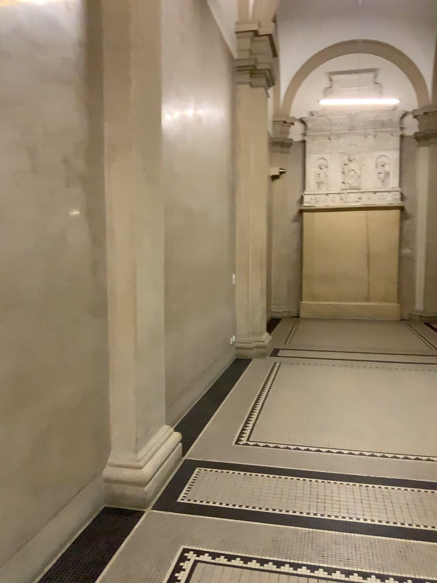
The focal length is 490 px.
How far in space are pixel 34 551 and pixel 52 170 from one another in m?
1.78

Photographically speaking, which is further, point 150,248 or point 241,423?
point 241,423

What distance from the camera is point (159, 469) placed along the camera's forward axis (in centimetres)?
315

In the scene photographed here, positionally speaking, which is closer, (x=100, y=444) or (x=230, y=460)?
(x=100, y=444)

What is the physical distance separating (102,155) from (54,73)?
21.3 inches

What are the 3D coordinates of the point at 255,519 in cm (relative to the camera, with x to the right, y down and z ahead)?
(20, 129, 273)

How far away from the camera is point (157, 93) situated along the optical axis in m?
3.25

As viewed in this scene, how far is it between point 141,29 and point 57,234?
5.10ft

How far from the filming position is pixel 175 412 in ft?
14.3

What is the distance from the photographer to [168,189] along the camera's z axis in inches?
160

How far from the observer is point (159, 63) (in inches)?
130

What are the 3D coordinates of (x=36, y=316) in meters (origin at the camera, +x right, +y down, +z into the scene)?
(-0.84, 0.12, 2.24)

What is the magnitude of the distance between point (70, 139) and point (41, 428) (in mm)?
1445

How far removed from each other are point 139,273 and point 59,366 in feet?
2.77

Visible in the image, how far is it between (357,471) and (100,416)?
1.78 metres

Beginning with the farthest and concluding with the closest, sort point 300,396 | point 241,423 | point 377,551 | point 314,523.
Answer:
1. point 300,396
2. point 241,423
3. point 314,523
4. point 377,551

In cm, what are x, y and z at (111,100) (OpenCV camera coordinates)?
(-63, -110, 283)

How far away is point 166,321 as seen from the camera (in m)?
4.15

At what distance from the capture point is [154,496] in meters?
2.97

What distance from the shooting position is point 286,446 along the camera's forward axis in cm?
376

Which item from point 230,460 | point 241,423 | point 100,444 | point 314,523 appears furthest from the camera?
point 241,423

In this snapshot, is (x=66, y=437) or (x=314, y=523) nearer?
(x=66, y=437)

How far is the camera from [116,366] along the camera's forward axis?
294 centimetres
